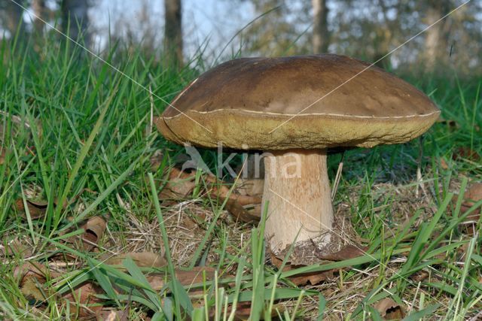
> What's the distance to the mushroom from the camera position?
It's roughly 367mm from the lens.
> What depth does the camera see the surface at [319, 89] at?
Approximately 372mm.
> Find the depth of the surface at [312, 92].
Approximately 370mm.
